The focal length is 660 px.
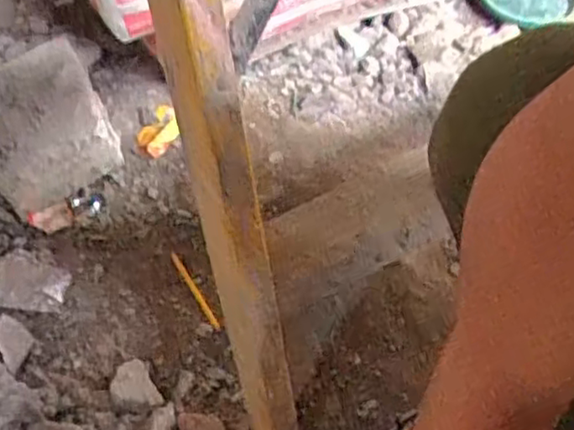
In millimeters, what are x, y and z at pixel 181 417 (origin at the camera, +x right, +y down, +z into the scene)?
(-129, 247, 801)

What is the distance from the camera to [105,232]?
1001mm

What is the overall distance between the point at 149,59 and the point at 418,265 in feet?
2.261

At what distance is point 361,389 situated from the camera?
0.768 m

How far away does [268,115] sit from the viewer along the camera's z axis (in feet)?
3.512

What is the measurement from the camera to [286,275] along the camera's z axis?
0.587m

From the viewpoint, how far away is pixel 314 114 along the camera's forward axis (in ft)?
3.389

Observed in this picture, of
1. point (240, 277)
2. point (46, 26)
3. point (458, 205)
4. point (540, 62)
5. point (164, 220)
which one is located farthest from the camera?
point (46, 26)

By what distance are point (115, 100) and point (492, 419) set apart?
3.029 feet

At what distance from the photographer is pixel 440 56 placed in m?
1.135

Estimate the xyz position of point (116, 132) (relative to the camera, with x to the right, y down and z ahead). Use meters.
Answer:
(-0.288, -0.138, 1.093)

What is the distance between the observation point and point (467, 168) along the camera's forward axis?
435mm

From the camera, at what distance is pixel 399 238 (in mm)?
620

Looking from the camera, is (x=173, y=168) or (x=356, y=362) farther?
(x=173, y=168)

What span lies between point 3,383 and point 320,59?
723mm

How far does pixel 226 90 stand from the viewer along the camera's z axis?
44.8 cm

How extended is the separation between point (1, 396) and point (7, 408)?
2.0 centimetres

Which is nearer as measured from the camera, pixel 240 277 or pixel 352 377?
pixel 240 277

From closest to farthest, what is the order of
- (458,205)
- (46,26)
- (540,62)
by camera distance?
(540,62) → (458,205) → (46,26)

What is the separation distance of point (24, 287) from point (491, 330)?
2.422 feet

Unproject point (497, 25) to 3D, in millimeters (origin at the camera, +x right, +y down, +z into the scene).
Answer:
(376, -341, 1217)

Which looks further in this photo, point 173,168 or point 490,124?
point 173,168

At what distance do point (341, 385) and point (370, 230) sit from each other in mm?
245
